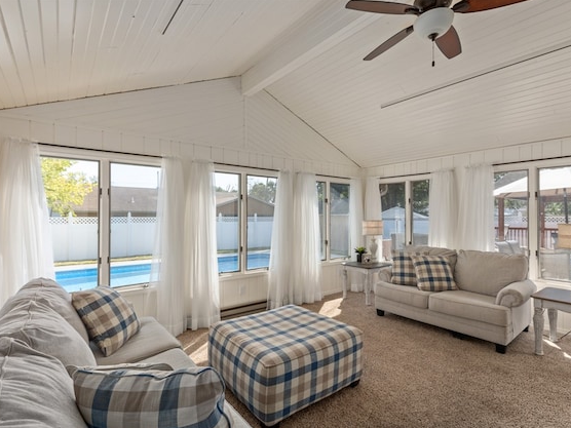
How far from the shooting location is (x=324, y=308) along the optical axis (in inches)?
184

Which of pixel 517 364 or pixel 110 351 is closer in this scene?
pixel 110 351

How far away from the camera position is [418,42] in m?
3.03

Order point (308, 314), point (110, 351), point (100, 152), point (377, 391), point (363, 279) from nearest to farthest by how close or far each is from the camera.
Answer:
1. point (110, 351)
2. point (377, 391)
3. point (308, 314)
4. point (100, 152)
5. point (363, 279)

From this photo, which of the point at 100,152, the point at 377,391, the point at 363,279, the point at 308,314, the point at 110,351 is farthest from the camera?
the point at 363,279

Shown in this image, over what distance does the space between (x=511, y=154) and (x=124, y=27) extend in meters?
4.74

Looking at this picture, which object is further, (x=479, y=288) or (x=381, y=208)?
(x=381, y=208)

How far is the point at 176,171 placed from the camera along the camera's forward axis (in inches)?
150

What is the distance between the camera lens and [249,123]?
457cm

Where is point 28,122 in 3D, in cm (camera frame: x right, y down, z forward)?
(-257, -91, 307)

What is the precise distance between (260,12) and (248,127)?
2.00m

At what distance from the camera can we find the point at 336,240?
5796 millimetres

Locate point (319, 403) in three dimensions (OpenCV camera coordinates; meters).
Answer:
(0.26, 1.45, 2.31)

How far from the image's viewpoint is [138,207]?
12.4 feet

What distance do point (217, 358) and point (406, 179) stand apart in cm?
443

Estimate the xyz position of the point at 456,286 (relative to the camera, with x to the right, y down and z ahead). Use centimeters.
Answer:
(224, 95, 392)

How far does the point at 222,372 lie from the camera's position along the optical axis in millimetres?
2402

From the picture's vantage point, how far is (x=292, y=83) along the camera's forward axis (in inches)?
172

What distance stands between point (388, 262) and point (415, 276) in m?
1.42

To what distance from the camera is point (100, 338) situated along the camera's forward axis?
2.06 metres

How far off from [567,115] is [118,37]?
4.60m

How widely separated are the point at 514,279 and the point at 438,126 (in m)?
2.20

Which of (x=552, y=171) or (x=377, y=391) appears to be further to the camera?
(x=552, y=171)
